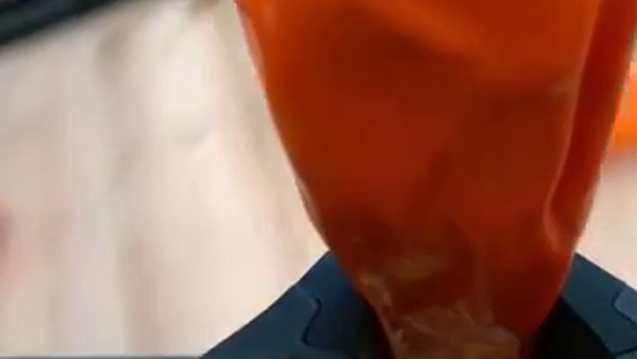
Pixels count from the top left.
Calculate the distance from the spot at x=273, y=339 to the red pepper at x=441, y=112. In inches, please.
Straight line: 1.2 inches.
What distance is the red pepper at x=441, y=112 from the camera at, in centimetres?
It's about 5.2 centimetres away.
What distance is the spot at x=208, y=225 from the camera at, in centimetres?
It's about 49.0 centimetres away.
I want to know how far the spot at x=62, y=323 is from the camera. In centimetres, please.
Maybe 47.5 centimetres.
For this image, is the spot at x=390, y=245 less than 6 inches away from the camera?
yes
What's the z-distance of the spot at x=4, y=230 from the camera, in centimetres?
About 53.9 centimetres.
